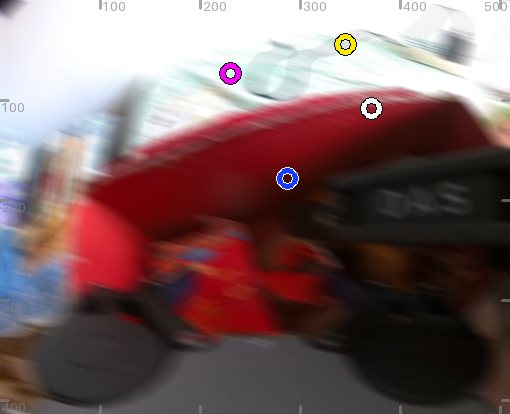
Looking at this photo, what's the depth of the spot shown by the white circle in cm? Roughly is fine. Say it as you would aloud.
twelve centimetres
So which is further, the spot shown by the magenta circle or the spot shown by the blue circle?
the spot shown by the magenta circle
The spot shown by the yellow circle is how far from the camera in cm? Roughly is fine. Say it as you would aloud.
thirty-eight centimetres
